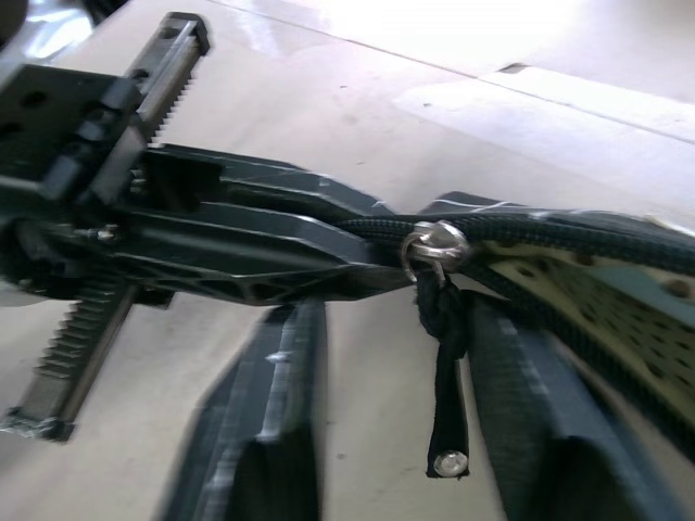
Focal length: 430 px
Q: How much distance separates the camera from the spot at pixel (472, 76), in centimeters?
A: 24.1 cm
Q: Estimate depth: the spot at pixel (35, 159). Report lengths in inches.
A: 3.6 in
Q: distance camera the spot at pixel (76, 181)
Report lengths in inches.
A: 3.7 in
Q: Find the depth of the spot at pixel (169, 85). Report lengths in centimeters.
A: 12.5 cm
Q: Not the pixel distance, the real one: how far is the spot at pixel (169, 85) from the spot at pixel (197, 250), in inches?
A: 2.2 in
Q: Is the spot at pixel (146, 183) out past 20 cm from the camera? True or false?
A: false
